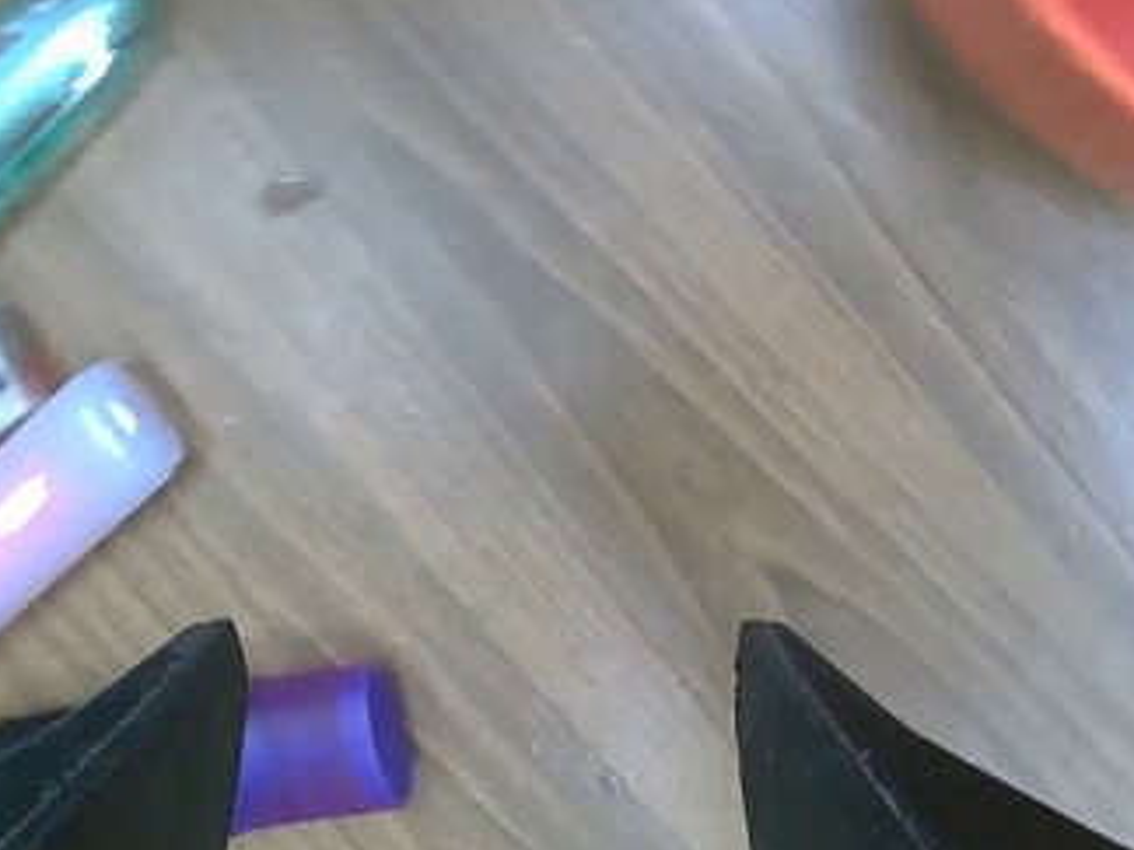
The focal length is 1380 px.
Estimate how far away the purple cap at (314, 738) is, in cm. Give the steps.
Real size: about 2.5 cm
Edge pixels: (304, 671), (326, 816)
Size in pixels = sqrt((326 - 304)^2 + (816 - 671)^2) = 147 px
Depth = focal length * real size / size in pixels = 1380 * 2.5 / 147 = 23.5 cm
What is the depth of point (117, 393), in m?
0.233
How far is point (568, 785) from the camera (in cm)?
24.1
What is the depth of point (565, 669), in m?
0.237
